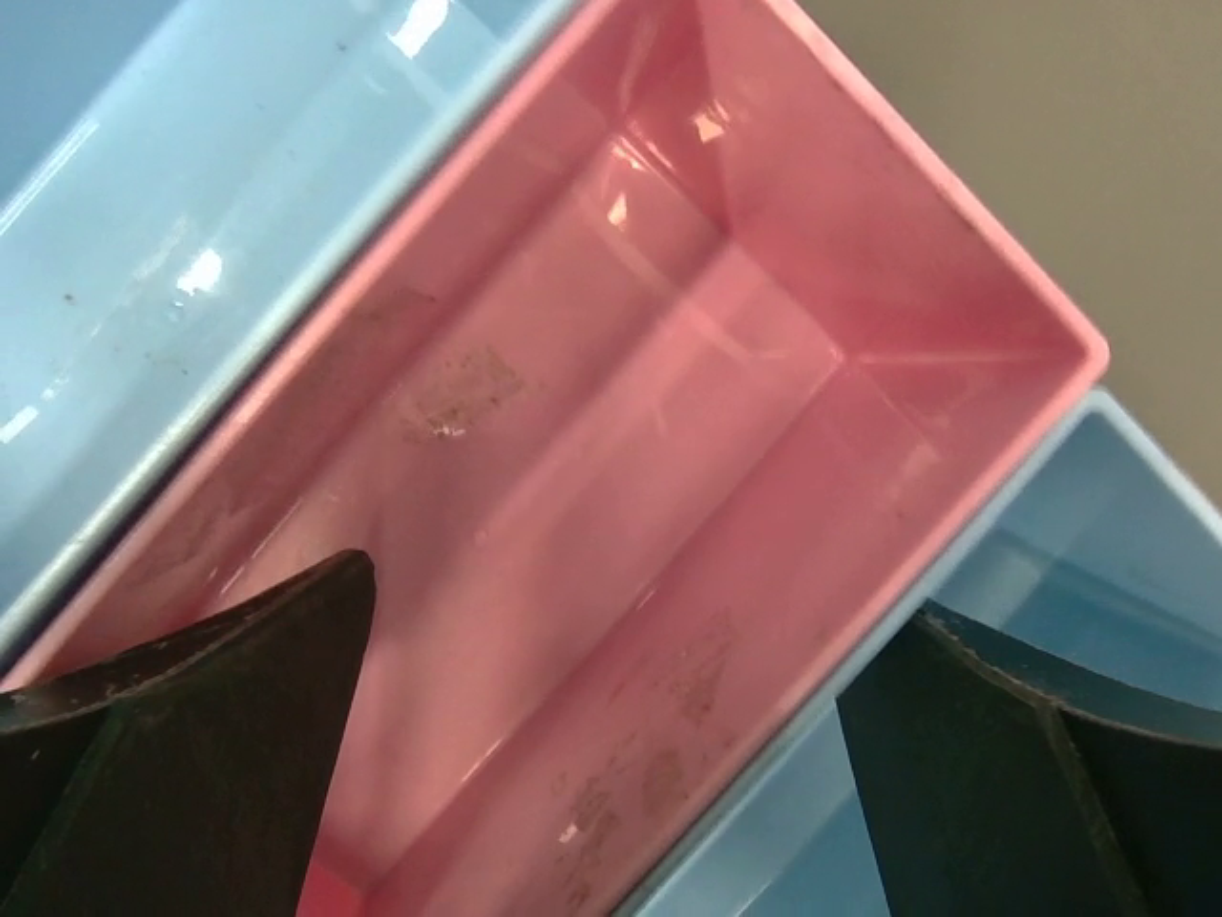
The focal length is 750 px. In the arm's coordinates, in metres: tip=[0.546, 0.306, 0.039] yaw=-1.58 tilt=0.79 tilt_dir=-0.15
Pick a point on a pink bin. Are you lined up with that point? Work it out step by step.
Pink bin: at (659, 392)
Going straight down, the gripper lands at: (586, 556)
Offset right in the image ≈ 0.015 m
Offset up in the image ≈ 0.035 m
Image right, in the arm's axes = (cos(yaw), sin(yaw)) = (cos(-1.58), sin(-1.58)) = (-0.009, -1.000)
Image up, in the arm's axes = (-sin(yaw), cos(yaw)) = (1.000, -0.009)
Move = offset right × image right + offset up × image up = 0.015 × (-0.009, -1.000) + 0.035 × (1.000, -0.009) = (0.035, -0.015) m
Goal = tip + move = (0.546, 0.306) + (0.035, -0.015) = (0.581, 0.291) m
Length of the move = √(0.035² + (-0.015)²) = 0.038 m
Lined up (within 0.02 m)? 0.038 ≥ 0.02, so no
